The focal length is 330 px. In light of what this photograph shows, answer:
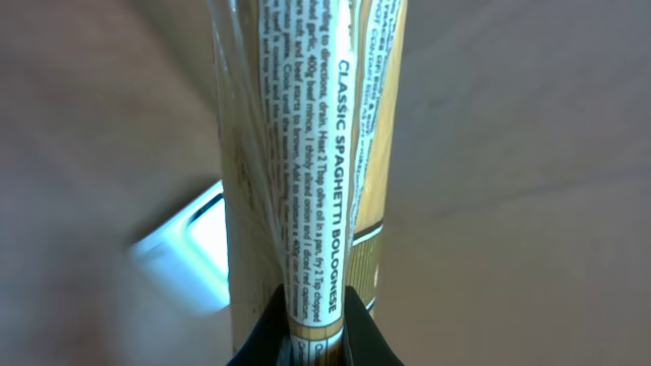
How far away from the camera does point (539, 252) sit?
289 mm

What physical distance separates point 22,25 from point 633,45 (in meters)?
0.46

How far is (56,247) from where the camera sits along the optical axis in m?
0.26

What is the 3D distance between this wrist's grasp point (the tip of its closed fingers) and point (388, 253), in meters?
0.31

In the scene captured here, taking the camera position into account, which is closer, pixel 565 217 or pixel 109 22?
pixel 565 217

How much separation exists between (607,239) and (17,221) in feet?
1.49

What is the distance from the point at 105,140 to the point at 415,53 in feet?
0.94

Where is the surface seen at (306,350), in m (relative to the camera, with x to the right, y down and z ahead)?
(-0.003, 0.035, 0.068)

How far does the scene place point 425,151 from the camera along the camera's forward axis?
0.29 m

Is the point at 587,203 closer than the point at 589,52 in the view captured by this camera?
No

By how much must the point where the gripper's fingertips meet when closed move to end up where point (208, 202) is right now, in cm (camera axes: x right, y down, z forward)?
(-9.7, -1.7, 18.4)

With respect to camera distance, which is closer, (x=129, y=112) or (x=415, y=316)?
(x=129, y=112)

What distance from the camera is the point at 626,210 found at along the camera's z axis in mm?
236

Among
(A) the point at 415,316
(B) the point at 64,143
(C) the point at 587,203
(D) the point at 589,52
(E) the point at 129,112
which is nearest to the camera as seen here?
(D) the point at 589,52

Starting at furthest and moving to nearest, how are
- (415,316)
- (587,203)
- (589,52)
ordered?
1. (415,316)
2. (587,203)
3. (589,52)

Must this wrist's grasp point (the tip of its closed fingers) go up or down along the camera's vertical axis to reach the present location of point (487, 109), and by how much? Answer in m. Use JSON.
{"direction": "up", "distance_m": 0.090}

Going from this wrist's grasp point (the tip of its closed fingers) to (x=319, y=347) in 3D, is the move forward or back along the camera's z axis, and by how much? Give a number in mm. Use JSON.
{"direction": "back", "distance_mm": 27}

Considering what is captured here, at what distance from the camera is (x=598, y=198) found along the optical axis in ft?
0.79

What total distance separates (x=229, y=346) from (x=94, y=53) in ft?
1.04

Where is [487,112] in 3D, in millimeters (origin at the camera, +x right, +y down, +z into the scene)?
(125, -53, 249)

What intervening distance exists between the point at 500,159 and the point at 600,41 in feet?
0.32

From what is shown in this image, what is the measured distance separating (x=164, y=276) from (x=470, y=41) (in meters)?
0.32

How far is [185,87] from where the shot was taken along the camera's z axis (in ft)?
1.23

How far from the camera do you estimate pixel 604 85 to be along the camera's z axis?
0.20m

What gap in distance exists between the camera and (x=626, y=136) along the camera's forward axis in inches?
8.38

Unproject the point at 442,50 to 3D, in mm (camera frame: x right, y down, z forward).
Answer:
(89, -97, 243)

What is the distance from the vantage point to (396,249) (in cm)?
38.0
